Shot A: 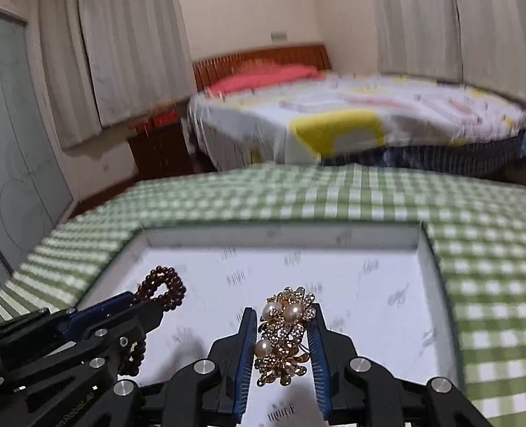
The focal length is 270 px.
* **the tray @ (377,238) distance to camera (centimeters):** 24.1
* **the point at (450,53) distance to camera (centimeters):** 112.5
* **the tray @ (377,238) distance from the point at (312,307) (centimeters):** 15.6
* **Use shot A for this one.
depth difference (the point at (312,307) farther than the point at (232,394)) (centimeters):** 5.0
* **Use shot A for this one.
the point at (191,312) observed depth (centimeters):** 22.5
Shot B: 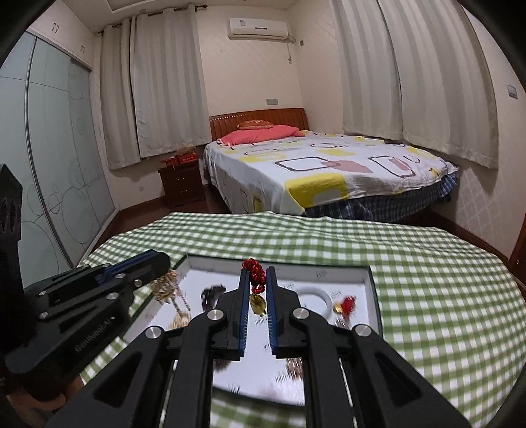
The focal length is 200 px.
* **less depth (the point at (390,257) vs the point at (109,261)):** point at (390,257)
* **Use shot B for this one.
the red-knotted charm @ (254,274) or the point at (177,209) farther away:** point at (177,209)
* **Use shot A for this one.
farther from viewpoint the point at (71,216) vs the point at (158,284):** point at (71,216)
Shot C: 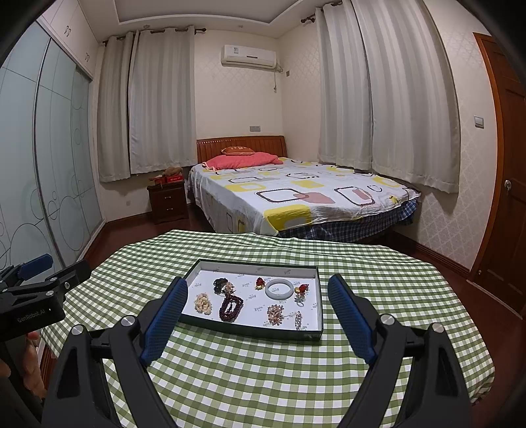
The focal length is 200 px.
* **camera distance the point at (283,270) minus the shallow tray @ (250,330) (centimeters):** 18.0
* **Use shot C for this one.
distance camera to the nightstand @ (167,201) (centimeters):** 222.1
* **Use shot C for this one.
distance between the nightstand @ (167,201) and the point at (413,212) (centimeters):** 249.3
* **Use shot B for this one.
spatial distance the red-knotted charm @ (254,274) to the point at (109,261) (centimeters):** 52.2
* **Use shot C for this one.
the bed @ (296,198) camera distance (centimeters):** 96.3
